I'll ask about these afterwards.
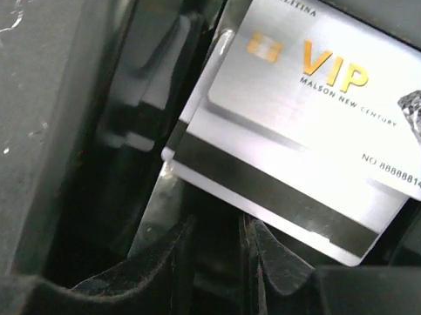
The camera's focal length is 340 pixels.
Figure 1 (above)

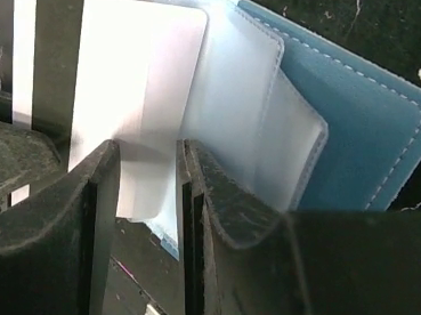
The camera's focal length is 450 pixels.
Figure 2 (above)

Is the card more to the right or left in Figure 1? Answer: right
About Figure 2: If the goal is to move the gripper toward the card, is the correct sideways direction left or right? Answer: left
